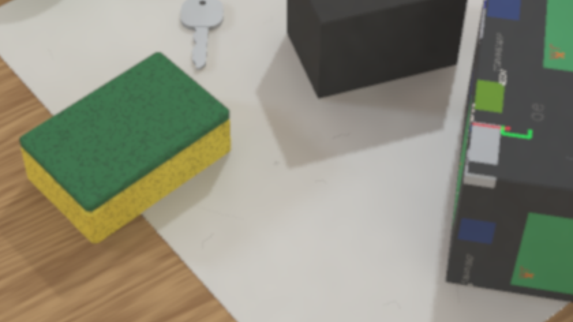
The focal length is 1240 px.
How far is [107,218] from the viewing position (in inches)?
22.68

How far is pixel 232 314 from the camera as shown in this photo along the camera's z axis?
1.843 feet

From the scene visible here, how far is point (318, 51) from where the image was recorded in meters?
0.618

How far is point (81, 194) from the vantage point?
1.851 ft

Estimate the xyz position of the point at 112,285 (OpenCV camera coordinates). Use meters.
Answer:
(-0.080, 0.057, 0.572)

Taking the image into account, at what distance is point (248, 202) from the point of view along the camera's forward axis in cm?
60.1

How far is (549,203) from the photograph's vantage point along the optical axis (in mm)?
516

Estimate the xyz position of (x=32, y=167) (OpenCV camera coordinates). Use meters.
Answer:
(-0.122, 0.003, 0.591)

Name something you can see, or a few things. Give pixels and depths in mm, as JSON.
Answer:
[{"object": "sponge", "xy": [126, 145], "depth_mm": 583}]

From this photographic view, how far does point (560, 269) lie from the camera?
0.549 metres

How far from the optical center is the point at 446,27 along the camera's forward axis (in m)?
0.633
